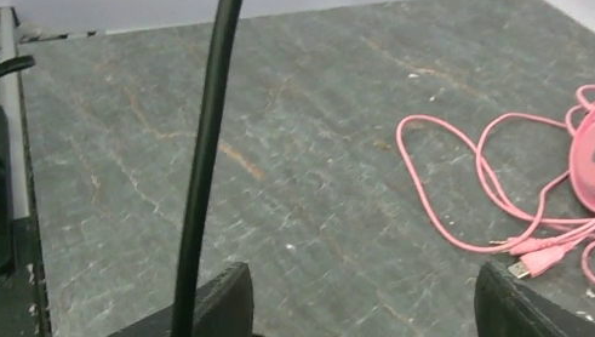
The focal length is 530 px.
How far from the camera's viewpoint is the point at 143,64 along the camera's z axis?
0.583m

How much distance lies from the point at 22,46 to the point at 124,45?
0.100 metres

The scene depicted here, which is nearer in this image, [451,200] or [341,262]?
[341,262]

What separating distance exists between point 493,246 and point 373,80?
256 millimetres

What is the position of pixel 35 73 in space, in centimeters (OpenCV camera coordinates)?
(-25.3, -9.2, 56.2)

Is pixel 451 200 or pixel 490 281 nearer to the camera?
pixel 490 281

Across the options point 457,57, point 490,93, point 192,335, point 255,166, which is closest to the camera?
point 192,335

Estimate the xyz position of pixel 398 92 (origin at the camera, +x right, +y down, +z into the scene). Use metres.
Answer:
(0.109, -0.080, 0.558)

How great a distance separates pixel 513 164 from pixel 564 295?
15.1 centimetres

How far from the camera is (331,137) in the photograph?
49.4cm

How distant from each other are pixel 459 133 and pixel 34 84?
0.412 m

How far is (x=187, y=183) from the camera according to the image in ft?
1.447

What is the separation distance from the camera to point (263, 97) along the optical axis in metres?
0.543

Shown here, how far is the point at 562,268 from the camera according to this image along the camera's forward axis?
37.4 centimetres

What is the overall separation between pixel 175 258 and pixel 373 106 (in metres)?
0.260

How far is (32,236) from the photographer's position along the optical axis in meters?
0.393

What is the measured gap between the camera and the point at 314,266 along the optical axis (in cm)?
37.6

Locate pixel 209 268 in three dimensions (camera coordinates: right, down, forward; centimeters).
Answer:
(-6.0, 7.0, 37.4)

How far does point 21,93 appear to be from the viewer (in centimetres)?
53.8

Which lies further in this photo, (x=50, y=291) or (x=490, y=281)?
(x=50, y=291)

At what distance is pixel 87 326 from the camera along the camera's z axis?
1.109 feet

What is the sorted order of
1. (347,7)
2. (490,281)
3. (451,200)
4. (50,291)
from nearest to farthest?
(490,281), (50,291), (451,200), (347,7)

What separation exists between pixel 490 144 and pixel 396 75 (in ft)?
0.469
